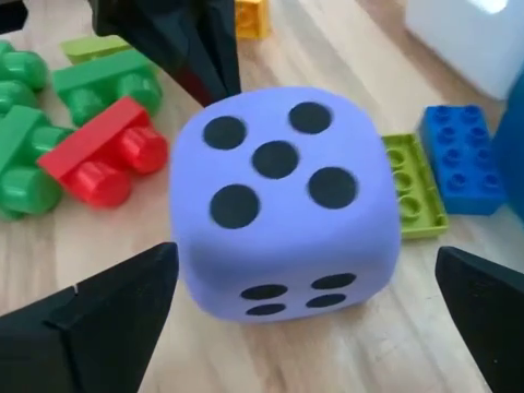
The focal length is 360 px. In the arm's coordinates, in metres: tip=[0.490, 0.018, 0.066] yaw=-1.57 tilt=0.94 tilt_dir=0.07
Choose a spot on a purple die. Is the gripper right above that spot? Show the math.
Purple die: pixel (286, 209)
Where the gripper would land: (309, 266)
Error right in the image ≈ -0.006 m
Error up in the image ≈ 0.017 m
Image right, in the arm's axes = (cos(yaw), sin(yaw)) = (cos(-1.57), sin(-1.57)) = (0.001, -1.000)
Image up, in the arm's axes = (-sin(yaw), cos(yaw)) = (1.000, 0.001)
Move = error right · image right + error up · image up = -0.006 · (0.001, -1.000) + 0.017 · (1.000, 0.001) = (0.017, 0.006) m
Target = tip + move = (0.490, 0.018) + (0.017, 0.006) = (0.507, 0.024) m
Distance to move = √(0.017² + 0.006²) = 0.018 m
Lined up (within 0.02 m)? 0.018 < 0.02, so yes
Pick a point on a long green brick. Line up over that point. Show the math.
Long green brick: pixel (92, 83)
Where the gripper would land: (309, 266)
Error right in the image ≈ -0.134 m
Error up in the image ≈ 0.143 m
Image right, in the arm's axes = (cos(yaw), sin(yaw)) = (cos(-1.57), sin(-1.57)) = (0.001, -1.000)
Image up, in the arm's axes = (-sin(yaw), cos(yaw)) = (1.000, 0.001)
Move = error right · image right + error up · image up = -0.134 · (0.001, -1.000) + 0.143 · (1.000, 0.001) = (0.143, 0.134) m
Target = tip + move = (0.490, 0.018) + (0.143, 0.134) = (0.633, 0.152) m
Distance to move = √(0.143² + 0.134²) = 0.196 m
Lined up before moving (within 0.02 m)? 0.196 ≥ 0.02, so no
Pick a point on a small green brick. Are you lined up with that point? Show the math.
Small green brick: pixel (421, 209)
Where the gripper would land: (309, 266)
Error right in the image ≈ 0.061 m
Error up in the image ≈ 0.053 m
Image right, in the arm's axes = (cos(yaw), sin(yaw)) = (cos(-1.57), sin(-1.57)) = (0.001, -1.000)
Image up, in the arm's axes = (-sin(yaw), cos(yaw)) = (1.000, 0.001)
Move = error right · image right + error up · image up = 0.061 · (0.001, -1.000) + 0.053 · (1.000, 0.001) = (0.053, -0.061) m
Target = tip + move = (0.490, 0.018) + (0.053, -0.061) = (0.543, -0.043) m
Distance to move = √(0.053² + (-0.061)²) = 0.081 m
Lined up (within 0.02 m)? 0.081 ≥ 0.02, so no
